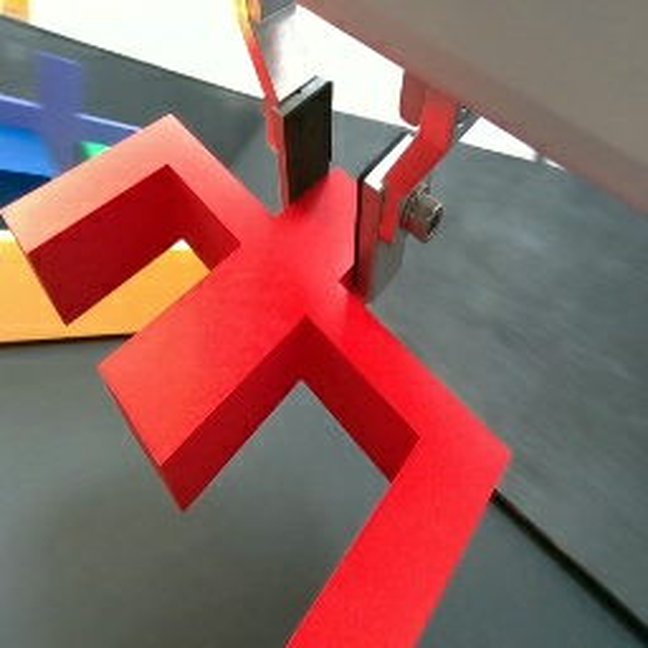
Query: Checking: how far is the point at (575, 413) from my camera right now? Tell me briefly.
Result: About 9.7 inches.
Query: Compute the depth difference, the point at (277, 504) minus the point at (143, 353). Answer in a sentence.
Result: The point at (277, 504) is farther by 3.7 inches.
Query: Between the point at (580, 272) and the point at (148, 494), how far is it? Tell me briefly.
Result: 11.8 inches or so.
Query: In terms of depth, which comes first from the camera: the point at (21, 540) or the point at (327, 297)? Tell me briefly.
Result: The point at (327, 297).
